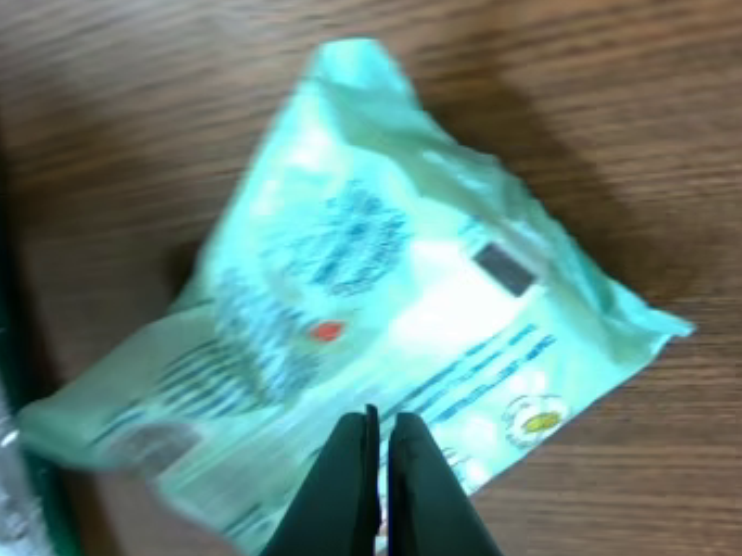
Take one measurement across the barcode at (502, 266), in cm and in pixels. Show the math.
Physical size ≈ 1.0 cm
Opposite edges: (483, 247), (526, 290)
Size in the image = √((526 - 483)² + (290 - 247)²) = 61 px
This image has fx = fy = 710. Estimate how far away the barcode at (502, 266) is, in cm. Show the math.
Depth = focal length · physical size / size in the image = 710 · 1.0 / 61 = 11.6 cm
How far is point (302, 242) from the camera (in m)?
0.123
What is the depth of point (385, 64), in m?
0.117
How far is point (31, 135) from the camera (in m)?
0.174
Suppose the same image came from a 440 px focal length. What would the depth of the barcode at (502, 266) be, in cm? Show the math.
Depth = focal length · physical size / size in the image = 440 · 1.0 / 61 = 7.2 cm
